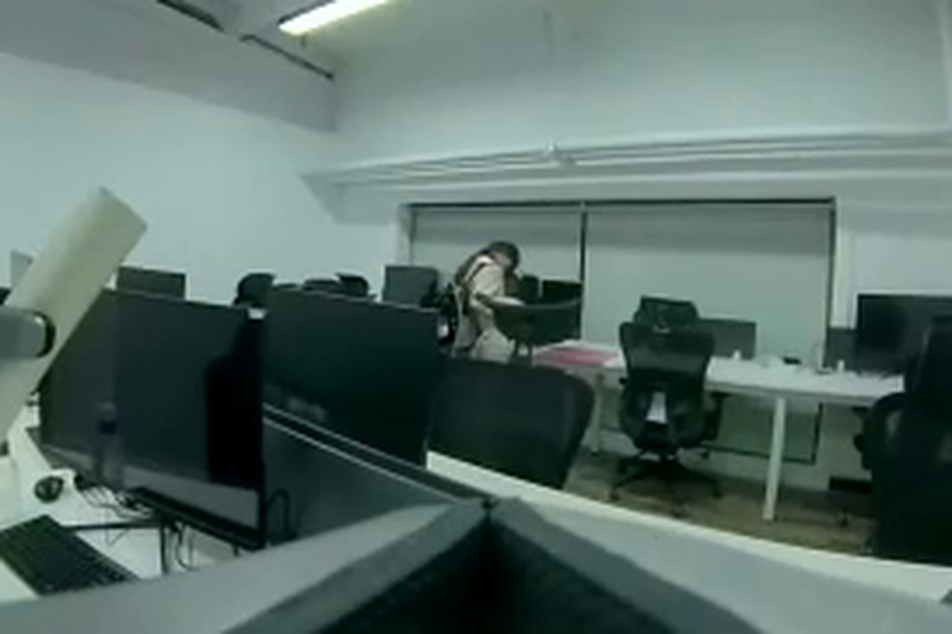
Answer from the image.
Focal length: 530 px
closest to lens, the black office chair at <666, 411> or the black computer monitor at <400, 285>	The black office chair.
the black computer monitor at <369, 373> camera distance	1010 millimetres.
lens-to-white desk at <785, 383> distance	2543 millimetres.
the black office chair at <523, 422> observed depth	1498 millimetres.
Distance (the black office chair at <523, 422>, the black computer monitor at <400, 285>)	3170 millimetres.
